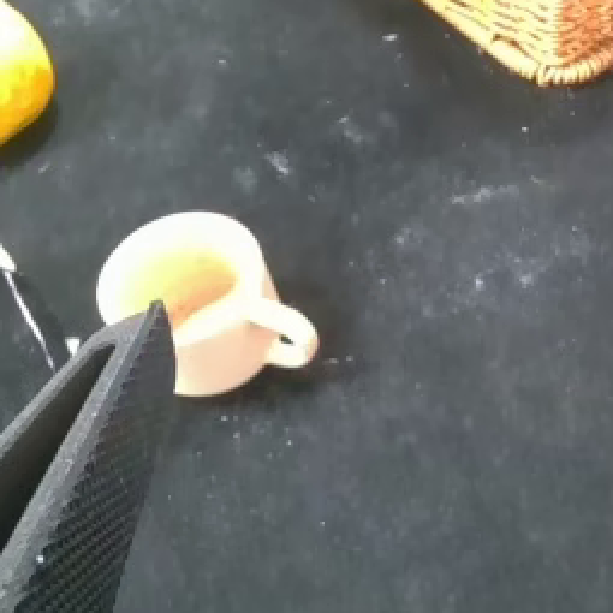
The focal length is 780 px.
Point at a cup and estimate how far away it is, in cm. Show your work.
Location: (188, 263)
Endpoints: (144, 227), (247, 381)
Span in pixels = √((247 - 144)² + (381 - 227)²) = 185 px
True span ≈ 6.4 cm
Depth = focal length · true span / span in pixels = 780 · 6.4 / 185 = 27.0 cm
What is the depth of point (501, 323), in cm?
27.7
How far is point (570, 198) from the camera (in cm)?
30.3
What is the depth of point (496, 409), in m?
0.260
